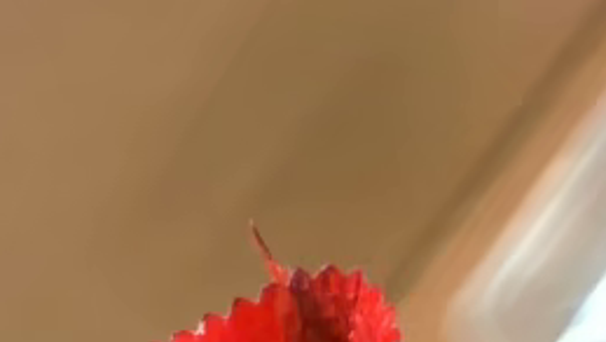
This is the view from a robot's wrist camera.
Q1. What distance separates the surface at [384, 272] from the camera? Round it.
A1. The estimated depth of the surface at [384, 272] from the camera is 19 inches.

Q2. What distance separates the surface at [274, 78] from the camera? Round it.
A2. The estimated depth of the surface at [274, 78] from the camera is 14 inches.

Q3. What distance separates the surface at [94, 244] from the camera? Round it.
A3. The estimated depth of the surface at [94, 244] from the camera is 13 inches.

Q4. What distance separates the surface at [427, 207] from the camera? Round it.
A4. The estimated depth of the surface at [427, 207] from the camera is 18 inches.

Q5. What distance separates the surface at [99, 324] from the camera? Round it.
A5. The estimated depth of the surface at [99, 324] from the camera is 14 inches.

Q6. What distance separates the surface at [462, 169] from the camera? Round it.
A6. The estimated depth of the surface at [462, 169] from the camera is 19 inches.

